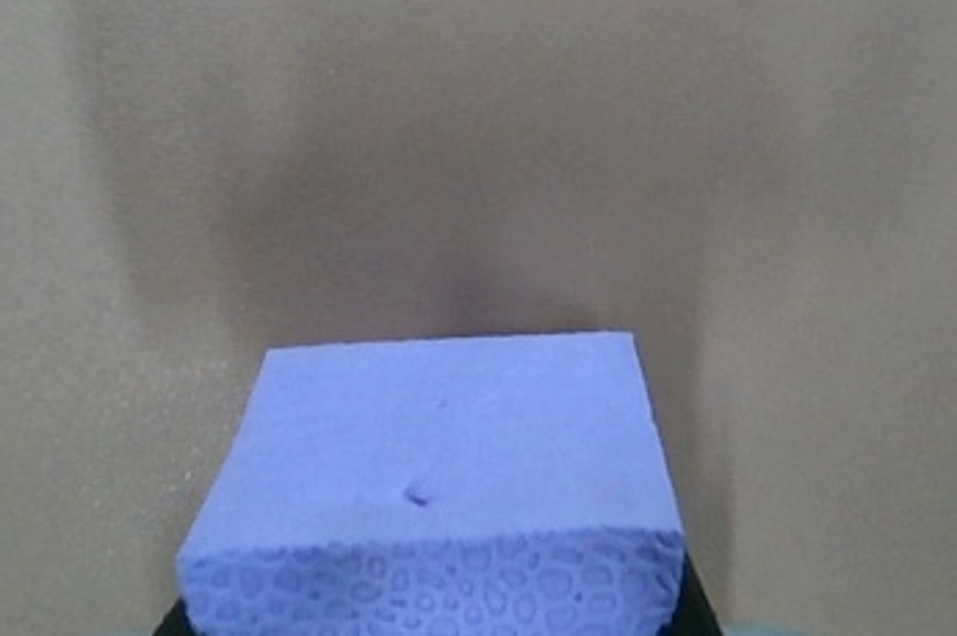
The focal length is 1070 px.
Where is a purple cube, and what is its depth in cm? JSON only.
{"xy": [435, 546], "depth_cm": 11.6}
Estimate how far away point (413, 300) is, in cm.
17.3
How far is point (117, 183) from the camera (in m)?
0.164
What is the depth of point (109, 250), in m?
0.167
